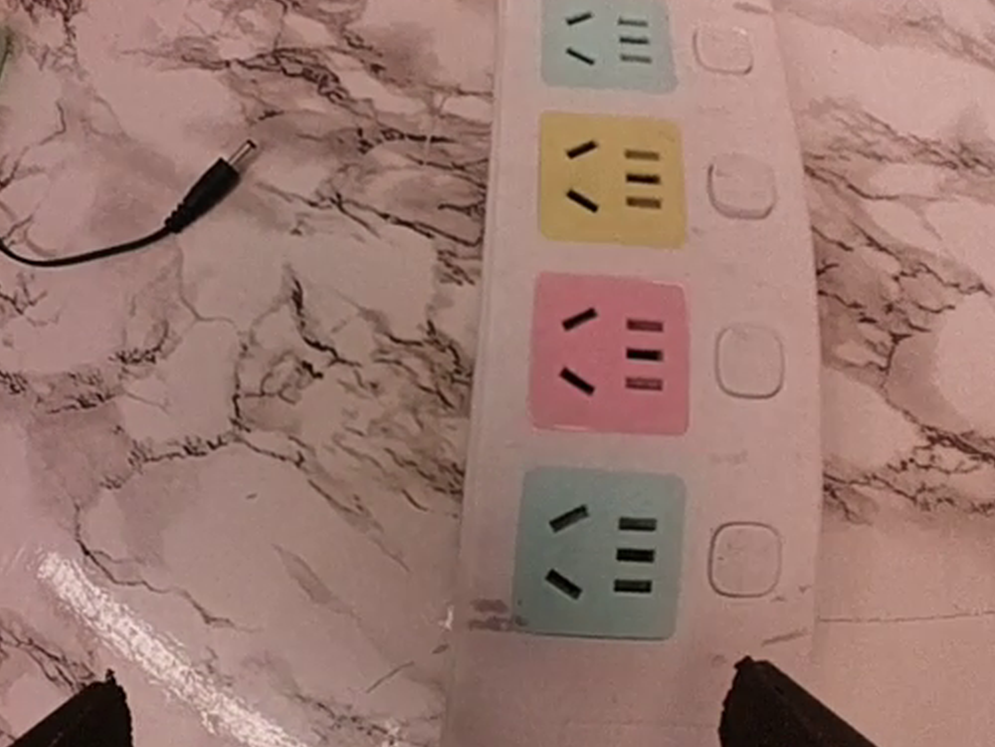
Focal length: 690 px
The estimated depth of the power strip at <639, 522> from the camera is 13.2 centimeters.
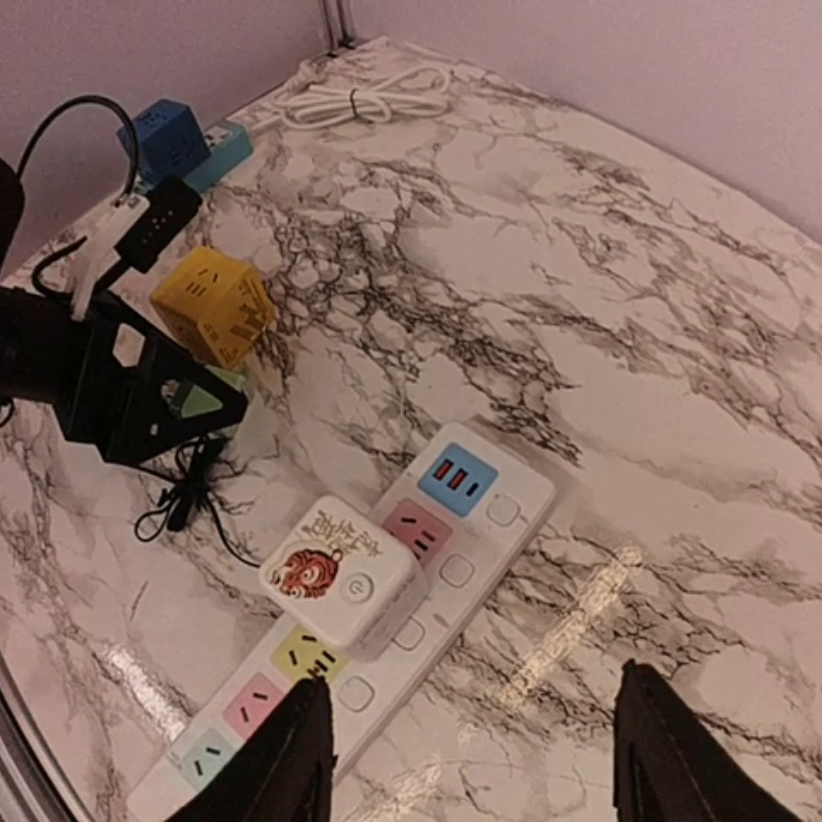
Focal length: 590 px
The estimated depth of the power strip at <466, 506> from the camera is 32.0 centimeters.
